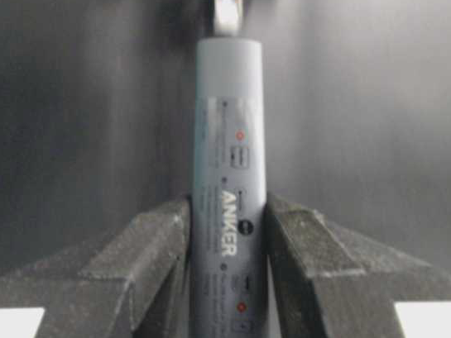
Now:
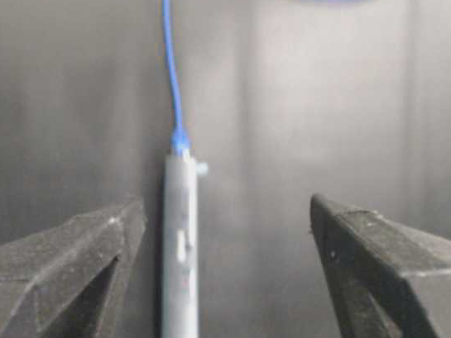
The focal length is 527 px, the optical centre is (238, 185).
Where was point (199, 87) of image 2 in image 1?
out of view
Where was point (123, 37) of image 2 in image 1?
out of view
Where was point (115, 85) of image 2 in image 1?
out of view
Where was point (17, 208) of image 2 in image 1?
out of view
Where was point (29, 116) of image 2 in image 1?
out of view
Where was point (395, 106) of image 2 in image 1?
out of view
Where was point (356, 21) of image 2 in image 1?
out of view
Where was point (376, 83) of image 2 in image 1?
out of view
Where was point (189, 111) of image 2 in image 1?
out of view
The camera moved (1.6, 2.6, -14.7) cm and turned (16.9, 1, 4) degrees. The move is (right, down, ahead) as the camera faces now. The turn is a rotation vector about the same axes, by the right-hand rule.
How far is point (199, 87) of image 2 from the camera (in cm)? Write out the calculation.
Same point in image 1: out of view, so can't triangulate
Depth ≈ 37.0 cm
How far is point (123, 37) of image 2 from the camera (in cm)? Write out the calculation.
Same point in image 1: out of view, so can't triangulate
Depth ≈ 36.6 cm
